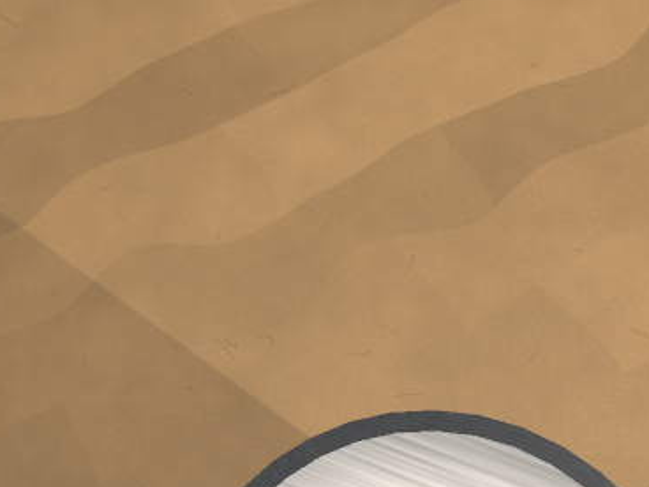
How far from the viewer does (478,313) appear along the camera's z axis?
263 millimetres

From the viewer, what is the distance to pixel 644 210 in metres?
0.272

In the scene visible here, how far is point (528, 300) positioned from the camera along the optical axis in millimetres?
263

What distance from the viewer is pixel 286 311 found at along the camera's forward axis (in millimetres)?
268

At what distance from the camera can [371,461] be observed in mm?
125

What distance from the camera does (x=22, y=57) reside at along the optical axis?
0.315 meters

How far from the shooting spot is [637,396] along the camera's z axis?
249 mm

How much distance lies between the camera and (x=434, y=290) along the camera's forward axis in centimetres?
26.7

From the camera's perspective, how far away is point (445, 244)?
27.3 centimetres
